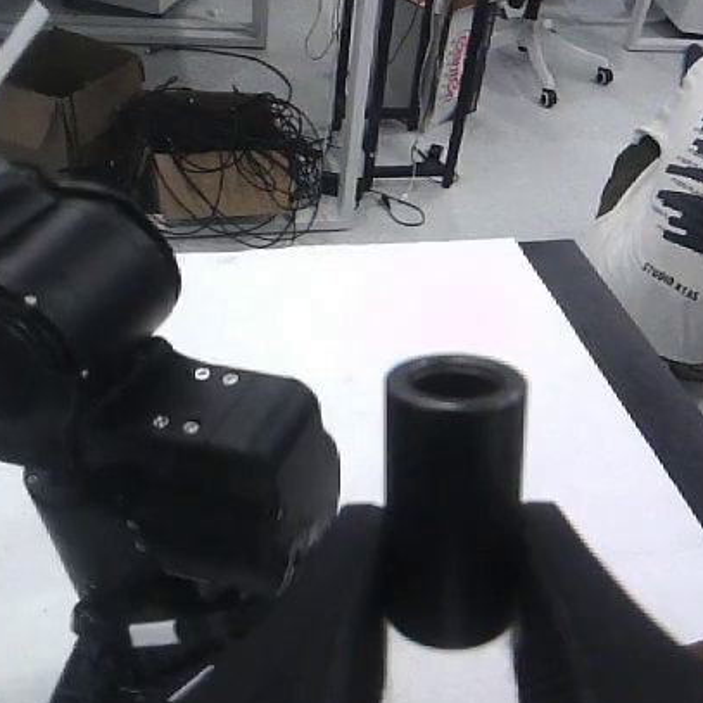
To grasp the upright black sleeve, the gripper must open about 1.7 cm.
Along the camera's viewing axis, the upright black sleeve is 10.0 cm out.
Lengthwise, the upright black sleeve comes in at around 3.7 cm.
